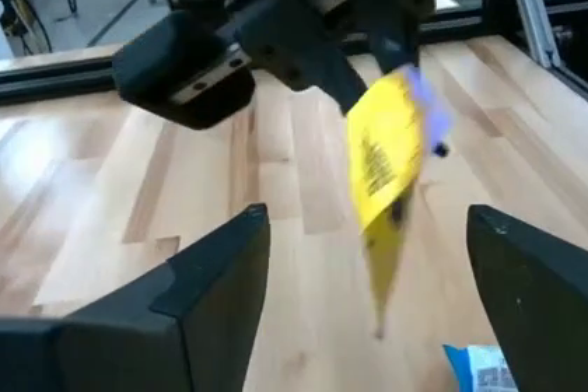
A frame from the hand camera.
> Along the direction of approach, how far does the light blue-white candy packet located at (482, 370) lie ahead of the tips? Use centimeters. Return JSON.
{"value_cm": 6}
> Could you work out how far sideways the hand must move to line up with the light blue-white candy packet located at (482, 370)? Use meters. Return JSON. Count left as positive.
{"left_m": -0.06}
